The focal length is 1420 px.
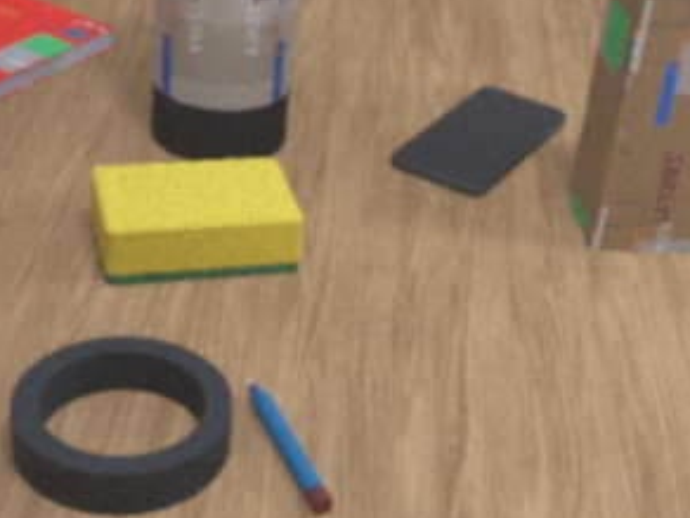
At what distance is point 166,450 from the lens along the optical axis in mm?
635

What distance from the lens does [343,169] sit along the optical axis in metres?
0.913

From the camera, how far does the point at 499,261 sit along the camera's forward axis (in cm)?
83.7

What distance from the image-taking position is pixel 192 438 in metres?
0.644

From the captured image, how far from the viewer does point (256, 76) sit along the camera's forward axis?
875 mm

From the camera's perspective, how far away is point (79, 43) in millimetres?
998

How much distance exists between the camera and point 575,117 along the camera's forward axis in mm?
1008

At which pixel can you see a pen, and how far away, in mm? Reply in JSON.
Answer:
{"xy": [289, 450], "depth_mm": 664}

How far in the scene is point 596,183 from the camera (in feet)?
2.772

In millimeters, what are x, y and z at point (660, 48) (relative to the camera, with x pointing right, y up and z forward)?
(176, 117, 785)
